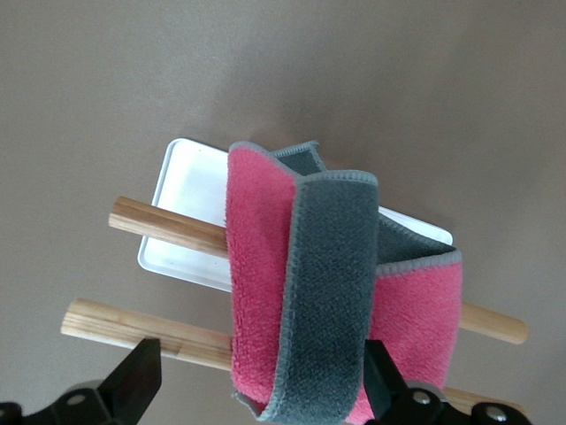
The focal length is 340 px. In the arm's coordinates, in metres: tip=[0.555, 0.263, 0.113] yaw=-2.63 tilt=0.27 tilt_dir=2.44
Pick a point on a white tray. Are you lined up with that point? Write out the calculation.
White tray: pixel (193, 176)
Where the gripper would land: (264, 346)
Offset right in the image ~ -0.046 m
Offset up in the image ~ 0.058 m
Image right, in the arm's axes = (cos(yaw), sin(yaw)) = (cos(-2.63), sin(-2.63)) = (-0.872, -0.490)
Image up, in the arm's axes = (-sin(yaw), cos(yaw)) = (0.490, -0.872)
Move = offset right * image right + offset up * image up = -0.046 * (-0.872, -0.490) + 0.058 * (0.490, -0.872) = (0.069, -0.028) m
New position = tip + move = (0.555, 0.263) + (0.069, -0.028) = (0.624, 0.235) m
Length of the move = sqrt(0.069**2 + (-0.028)**2) = 0.074 m
Lined up (within 0.02 m)? 0.074 >= 0.02, so no
